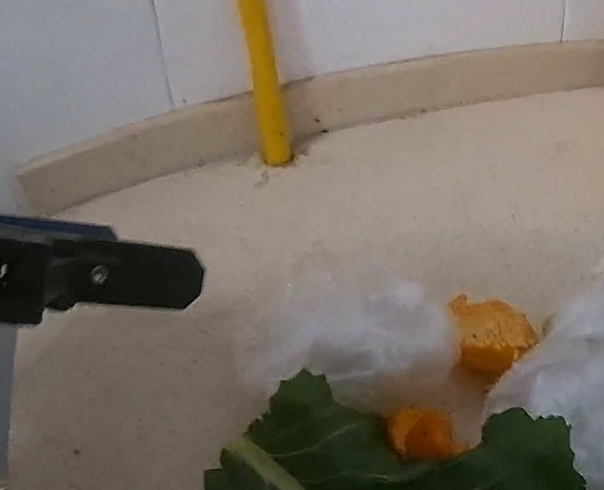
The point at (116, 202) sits 17 inches from the camera.
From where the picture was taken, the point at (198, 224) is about 15 inches away.
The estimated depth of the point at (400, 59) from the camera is 19 inches.
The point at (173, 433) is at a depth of 10 inches.
